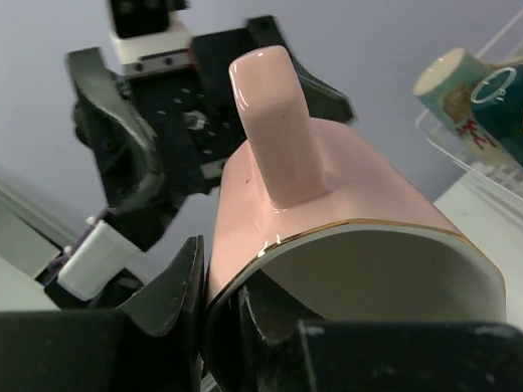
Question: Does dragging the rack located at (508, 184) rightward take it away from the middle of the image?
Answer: yes

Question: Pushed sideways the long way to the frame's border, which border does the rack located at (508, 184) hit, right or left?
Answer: left

